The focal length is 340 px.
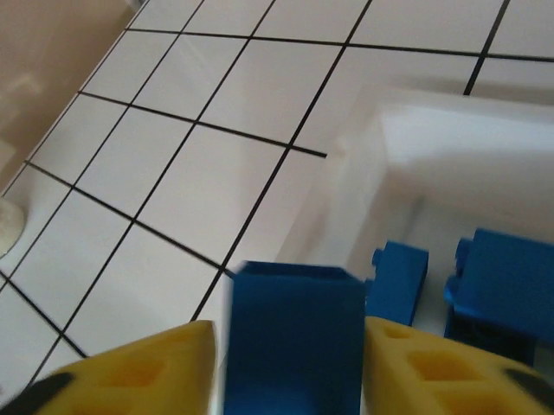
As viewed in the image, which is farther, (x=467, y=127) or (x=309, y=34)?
(x=309, y=34)

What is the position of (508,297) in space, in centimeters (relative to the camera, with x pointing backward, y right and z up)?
(-11.6, 8.0, -3.0)

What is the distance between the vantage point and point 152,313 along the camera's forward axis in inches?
9.30

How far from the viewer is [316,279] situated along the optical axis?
8.0 cm

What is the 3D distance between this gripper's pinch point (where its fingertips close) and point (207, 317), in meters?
0.139

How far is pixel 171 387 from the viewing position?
0.065 m

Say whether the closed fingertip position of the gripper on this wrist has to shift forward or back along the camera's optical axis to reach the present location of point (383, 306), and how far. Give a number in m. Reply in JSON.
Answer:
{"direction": "forward", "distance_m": 0.057}

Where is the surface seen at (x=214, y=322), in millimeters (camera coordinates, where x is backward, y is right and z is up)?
(-216, -40, -70)

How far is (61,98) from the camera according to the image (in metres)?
0.457

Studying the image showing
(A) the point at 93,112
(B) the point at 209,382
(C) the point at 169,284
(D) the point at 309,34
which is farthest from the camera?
(A) the point at 93,112

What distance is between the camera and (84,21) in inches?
17.79

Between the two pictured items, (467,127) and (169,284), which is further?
(169,284)

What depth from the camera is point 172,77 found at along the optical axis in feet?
1.124

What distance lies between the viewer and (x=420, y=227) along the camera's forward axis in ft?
0.624

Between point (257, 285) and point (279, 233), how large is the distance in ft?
0.481

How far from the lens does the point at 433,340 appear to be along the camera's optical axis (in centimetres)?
7.4

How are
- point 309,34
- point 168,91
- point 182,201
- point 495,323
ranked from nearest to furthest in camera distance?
point 495,323
point 182,201
point 309,34
point 168,91

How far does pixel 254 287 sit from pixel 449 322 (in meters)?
0.108

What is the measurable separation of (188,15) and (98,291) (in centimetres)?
31.0

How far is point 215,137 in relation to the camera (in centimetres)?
28.4

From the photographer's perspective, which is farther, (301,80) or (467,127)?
(301,80)

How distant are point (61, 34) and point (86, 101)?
5.10 inches

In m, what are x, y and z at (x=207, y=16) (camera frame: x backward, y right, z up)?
(-0.365, -0.075, 0.210)

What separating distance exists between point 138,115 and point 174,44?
95 millimetres

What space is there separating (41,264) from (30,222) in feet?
0.191

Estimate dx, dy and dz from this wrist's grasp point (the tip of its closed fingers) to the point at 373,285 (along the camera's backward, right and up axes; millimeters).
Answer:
(-62, 42, 1)

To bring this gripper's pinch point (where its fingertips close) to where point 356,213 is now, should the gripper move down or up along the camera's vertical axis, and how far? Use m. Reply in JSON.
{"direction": "up", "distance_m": 0.033}
